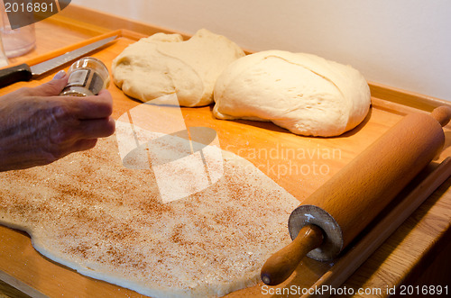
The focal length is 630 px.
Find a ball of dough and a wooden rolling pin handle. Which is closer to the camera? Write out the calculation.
Ball of dough: pixel (292, 92), depth ≈ 104.1 cm
Wooden rolling pin handle: pixel (290, 256), depth ≈ 68.2 cm
Comparison: 68.2 < 104.1
Answer: wooden rolling pin handle
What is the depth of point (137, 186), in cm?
89.4
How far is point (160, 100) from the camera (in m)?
1.129
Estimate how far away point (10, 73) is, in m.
1.135
